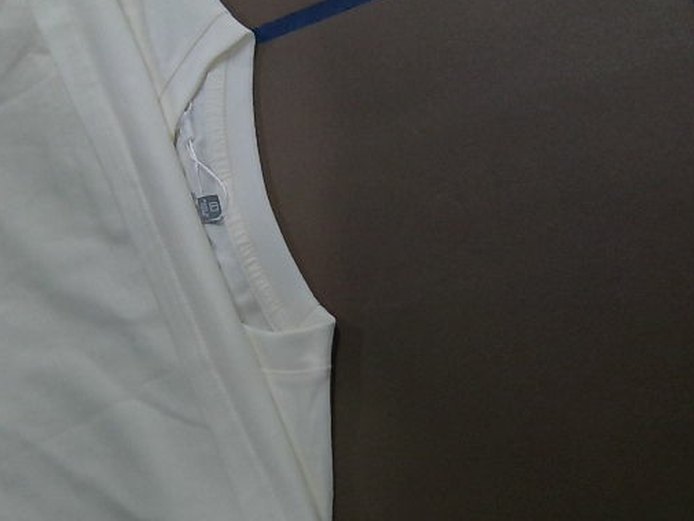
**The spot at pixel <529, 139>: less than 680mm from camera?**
Yes.

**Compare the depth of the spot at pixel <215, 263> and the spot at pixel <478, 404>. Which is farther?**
The spot at pixel <215, 263>.

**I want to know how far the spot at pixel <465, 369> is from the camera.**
285mm.

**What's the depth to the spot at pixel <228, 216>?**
337mm.

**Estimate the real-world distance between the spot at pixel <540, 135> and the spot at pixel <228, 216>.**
161mm.

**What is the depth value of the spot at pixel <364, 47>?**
322mm.

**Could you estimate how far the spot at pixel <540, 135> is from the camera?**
284mm.

